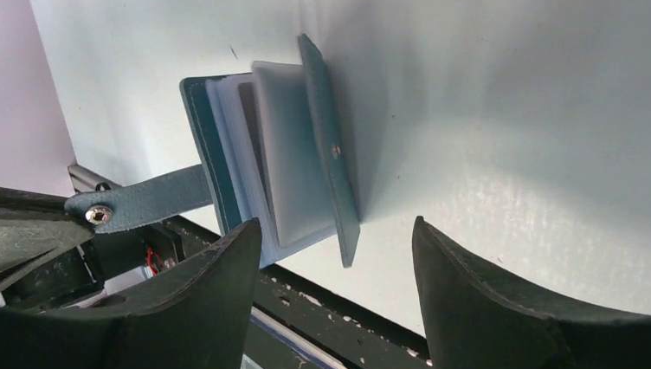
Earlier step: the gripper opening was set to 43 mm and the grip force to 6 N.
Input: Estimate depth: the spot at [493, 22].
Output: 15.1 cm
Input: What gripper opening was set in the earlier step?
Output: The gripper opening was set to 43 mm.
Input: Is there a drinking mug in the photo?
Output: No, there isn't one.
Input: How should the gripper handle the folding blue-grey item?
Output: Grip it gently by its outer covers so that the thin panels don't bend or tear.
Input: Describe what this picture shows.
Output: A blue-grey item like a wallet or card holder stands partly open on a pale surface, with a strap at its left and dark gripper fingers at the bottom of the view.
